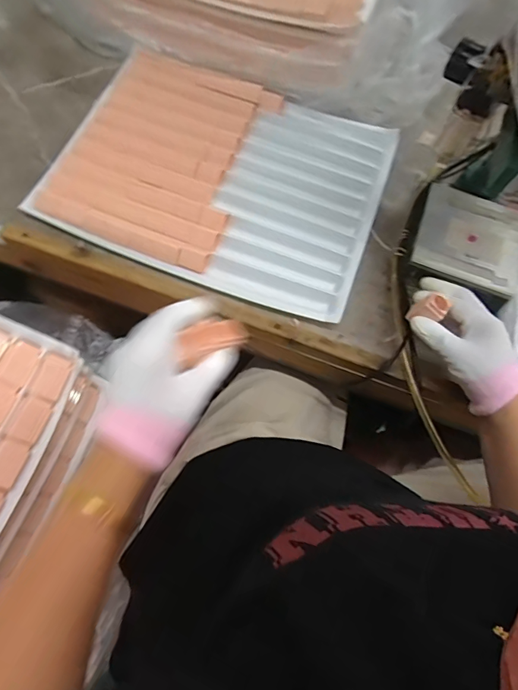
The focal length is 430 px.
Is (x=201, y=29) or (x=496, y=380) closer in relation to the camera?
(x=496, y=380)

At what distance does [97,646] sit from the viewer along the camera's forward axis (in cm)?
54.1

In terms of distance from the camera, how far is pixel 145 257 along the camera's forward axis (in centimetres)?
49.5

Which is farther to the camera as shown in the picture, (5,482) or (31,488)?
(31,488)

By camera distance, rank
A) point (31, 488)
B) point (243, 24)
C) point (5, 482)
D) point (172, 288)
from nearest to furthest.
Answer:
point (5, 482) → point (31, 488) → point (172, 288) → point (243, 24)

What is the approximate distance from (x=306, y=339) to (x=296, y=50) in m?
0.370

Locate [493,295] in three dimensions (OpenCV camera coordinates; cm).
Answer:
(26.7, -5.7, 48.6)

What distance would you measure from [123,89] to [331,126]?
281mm

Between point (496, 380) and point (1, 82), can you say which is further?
point (1, 82)

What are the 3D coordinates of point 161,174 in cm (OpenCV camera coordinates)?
(-12.0, -20.8, 52.3)

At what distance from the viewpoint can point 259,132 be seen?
1.875ft

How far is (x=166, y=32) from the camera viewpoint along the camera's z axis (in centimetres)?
55.9

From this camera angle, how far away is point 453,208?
0.511m

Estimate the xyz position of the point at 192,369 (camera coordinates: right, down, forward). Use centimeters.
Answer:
(-4.9, 1.8, 31.6)

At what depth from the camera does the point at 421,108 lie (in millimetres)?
599

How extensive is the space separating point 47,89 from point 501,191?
578mm

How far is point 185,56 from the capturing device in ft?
1.888

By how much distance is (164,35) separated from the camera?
1.840 ft

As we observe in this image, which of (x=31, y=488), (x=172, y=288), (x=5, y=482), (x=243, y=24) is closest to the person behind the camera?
(x=5, y=482)

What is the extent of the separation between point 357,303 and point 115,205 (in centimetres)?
31.0

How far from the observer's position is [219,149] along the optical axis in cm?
53.0

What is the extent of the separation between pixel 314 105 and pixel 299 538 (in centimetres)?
56.4

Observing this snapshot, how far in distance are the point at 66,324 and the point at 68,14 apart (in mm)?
433
